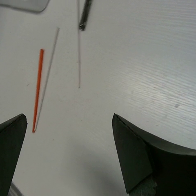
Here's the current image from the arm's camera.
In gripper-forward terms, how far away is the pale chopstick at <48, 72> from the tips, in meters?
0.185m

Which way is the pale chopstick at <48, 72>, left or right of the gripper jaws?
left

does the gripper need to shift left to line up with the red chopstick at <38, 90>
yes

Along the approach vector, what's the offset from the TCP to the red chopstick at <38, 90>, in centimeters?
15.8cm

